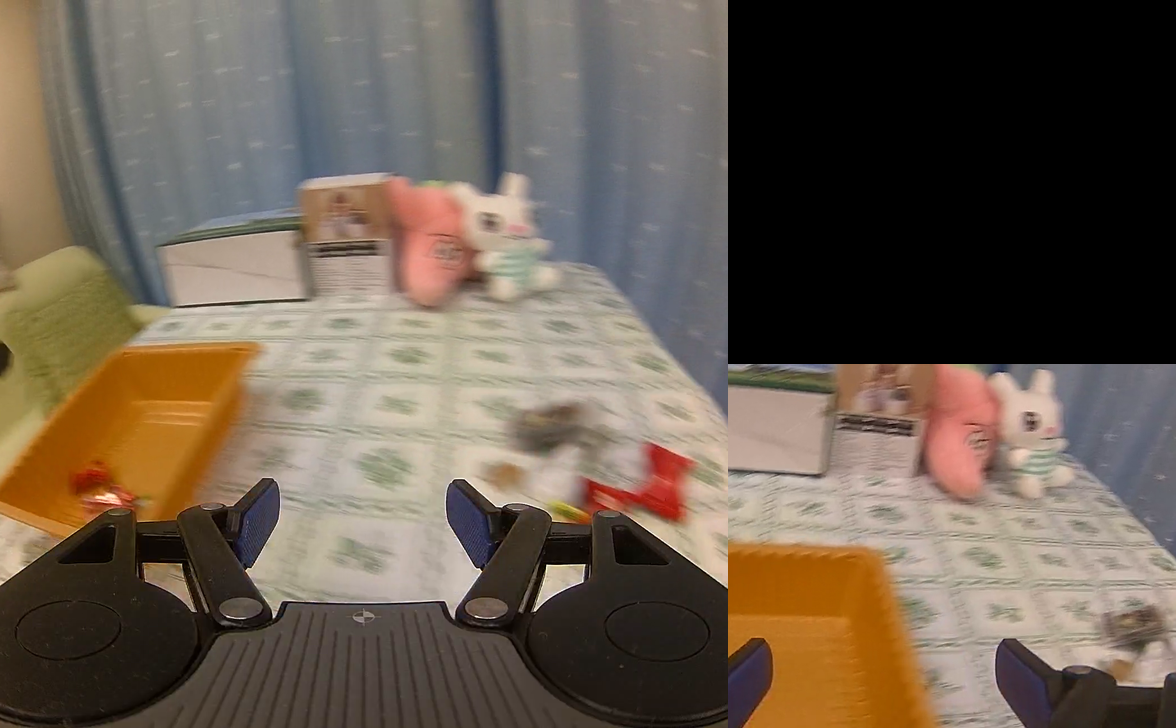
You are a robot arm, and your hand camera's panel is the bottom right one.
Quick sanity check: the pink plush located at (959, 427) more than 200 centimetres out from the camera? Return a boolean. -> false
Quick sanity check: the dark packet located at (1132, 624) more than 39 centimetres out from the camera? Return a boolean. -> true
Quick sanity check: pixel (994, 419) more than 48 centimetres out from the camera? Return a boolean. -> true
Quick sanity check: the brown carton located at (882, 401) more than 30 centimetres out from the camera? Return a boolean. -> true
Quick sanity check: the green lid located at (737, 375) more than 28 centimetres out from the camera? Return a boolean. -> true
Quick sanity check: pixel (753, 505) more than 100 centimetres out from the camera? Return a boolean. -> false
